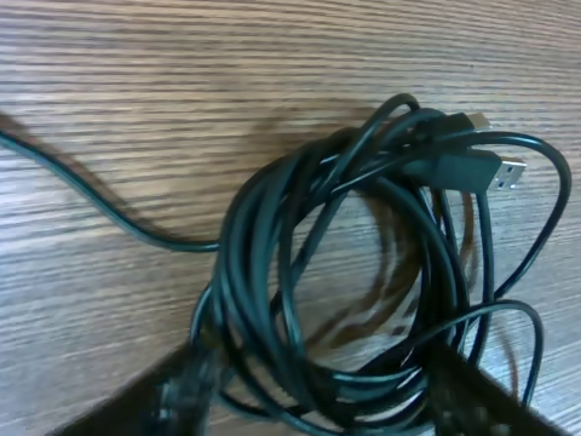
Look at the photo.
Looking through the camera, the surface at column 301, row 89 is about 13.2 centimeters away.
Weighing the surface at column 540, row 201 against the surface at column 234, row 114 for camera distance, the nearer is the surface at column 234, row 114.
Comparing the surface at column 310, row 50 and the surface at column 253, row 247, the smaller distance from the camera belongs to the surface at column 253, row 247.
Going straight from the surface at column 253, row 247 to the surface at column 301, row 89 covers 5.9 centimeters.
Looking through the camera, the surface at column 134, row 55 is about 11.6 centimeters away.
